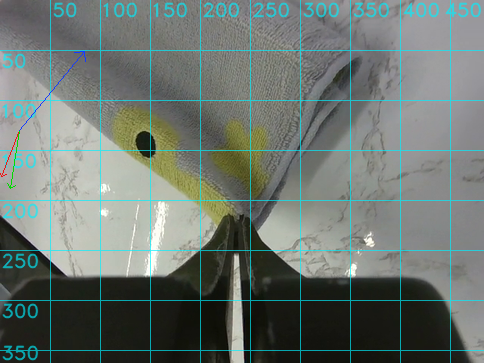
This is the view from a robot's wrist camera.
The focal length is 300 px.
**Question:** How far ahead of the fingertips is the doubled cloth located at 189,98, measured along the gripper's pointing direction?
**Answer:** 73 mm

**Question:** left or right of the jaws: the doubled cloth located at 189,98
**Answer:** left

